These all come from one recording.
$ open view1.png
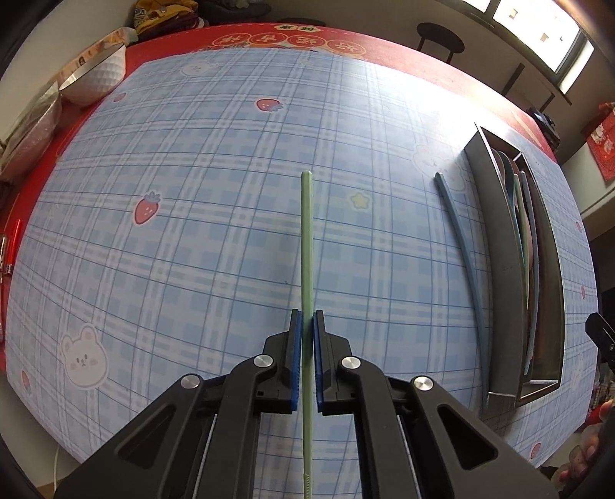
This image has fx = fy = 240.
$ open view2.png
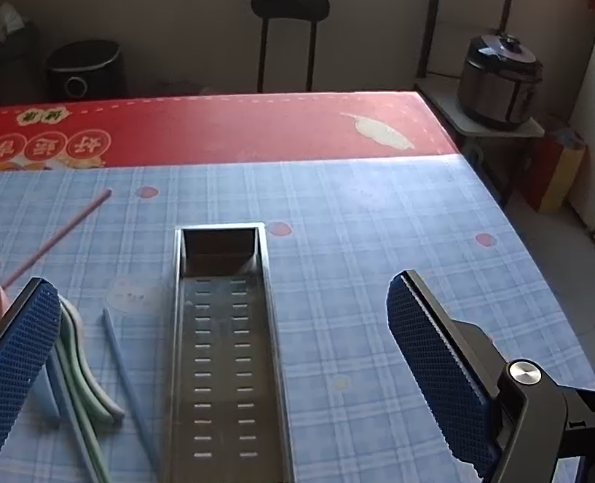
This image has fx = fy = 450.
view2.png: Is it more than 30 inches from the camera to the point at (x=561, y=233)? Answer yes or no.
Yes.

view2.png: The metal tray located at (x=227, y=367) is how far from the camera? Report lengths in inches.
About 15.9 inches.

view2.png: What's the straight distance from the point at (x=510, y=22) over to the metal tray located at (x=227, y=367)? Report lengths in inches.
About 66.8 inches.

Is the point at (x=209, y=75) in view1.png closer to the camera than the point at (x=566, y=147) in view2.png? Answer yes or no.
Yes.

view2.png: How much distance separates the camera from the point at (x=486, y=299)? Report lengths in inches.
About 19.1 inches.

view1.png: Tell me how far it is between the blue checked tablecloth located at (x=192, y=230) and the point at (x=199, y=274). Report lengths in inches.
About 1.3 inches.

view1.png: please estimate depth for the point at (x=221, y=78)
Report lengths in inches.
About 9.0 inches.

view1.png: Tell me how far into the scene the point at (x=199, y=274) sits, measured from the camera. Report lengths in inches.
About 5.8 inches.

